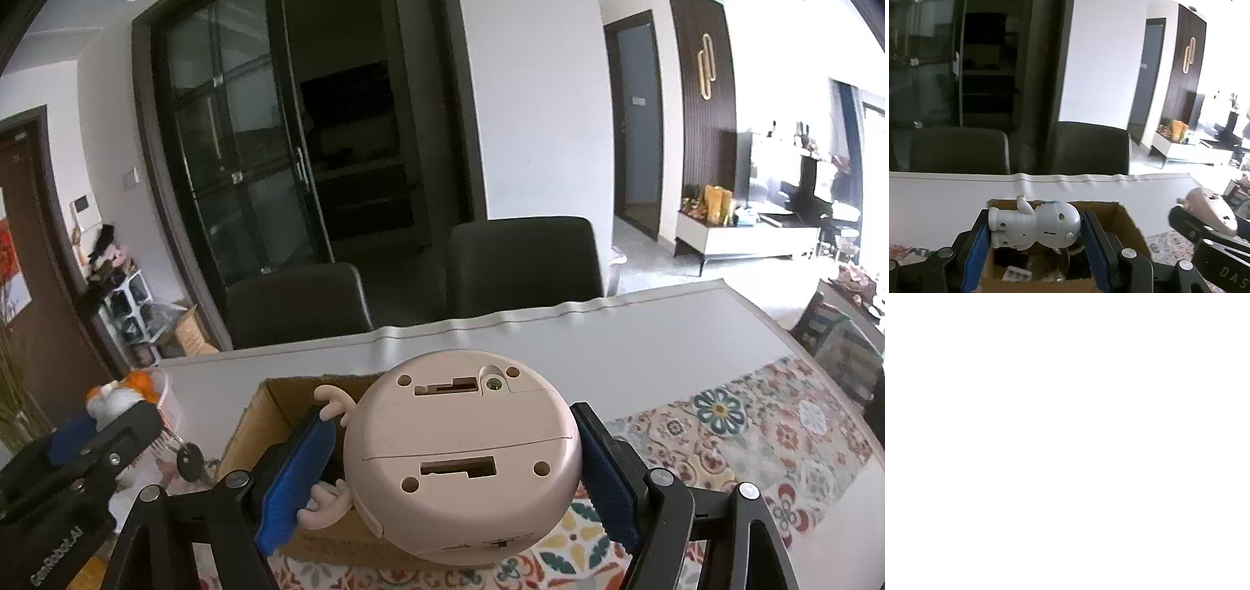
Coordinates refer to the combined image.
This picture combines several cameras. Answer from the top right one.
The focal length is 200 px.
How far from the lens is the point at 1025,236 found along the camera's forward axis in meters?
0.092

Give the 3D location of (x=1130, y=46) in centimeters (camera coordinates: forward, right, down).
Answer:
(137.3, 48.6, -76.4)

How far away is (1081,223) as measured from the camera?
10.4cm

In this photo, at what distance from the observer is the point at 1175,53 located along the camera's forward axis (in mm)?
2309

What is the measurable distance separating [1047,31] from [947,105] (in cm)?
93.7

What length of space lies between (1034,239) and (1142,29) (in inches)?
66.56

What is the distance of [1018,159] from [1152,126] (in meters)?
2.078

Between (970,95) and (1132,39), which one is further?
(970,95)

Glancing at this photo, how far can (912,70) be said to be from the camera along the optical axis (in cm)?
107.7

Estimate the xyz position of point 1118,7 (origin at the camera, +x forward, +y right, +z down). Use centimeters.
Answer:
(121.2, 40.4, -102.6)

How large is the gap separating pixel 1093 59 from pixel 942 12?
1.122 m

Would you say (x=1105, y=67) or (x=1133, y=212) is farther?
(x=1105, y=67)

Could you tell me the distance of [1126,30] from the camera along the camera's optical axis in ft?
4.299

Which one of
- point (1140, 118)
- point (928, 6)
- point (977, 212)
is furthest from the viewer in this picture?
point (1140, 118)

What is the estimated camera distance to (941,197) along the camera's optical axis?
461 mm

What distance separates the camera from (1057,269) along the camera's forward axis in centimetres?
33.4
